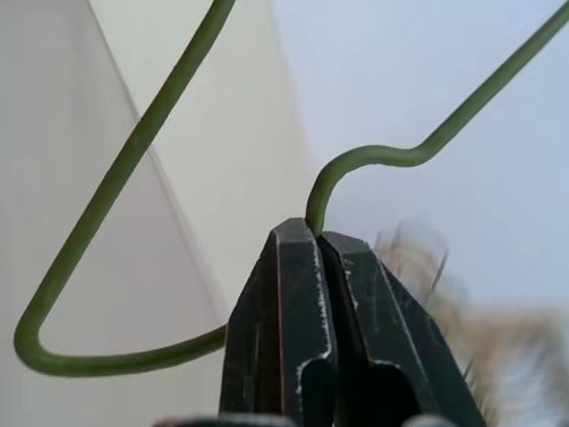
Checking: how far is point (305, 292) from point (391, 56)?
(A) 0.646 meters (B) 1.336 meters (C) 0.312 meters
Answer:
(A)
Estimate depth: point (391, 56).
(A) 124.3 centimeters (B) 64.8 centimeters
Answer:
(B)
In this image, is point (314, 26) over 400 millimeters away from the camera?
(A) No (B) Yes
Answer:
(B)
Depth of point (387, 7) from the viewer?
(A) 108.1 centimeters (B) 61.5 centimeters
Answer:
(B)
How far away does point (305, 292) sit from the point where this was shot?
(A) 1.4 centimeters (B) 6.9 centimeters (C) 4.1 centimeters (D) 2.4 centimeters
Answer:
(B)
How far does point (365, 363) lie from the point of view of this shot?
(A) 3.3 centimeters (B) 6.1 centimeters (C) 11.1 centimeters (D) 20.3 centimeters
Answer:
(B)
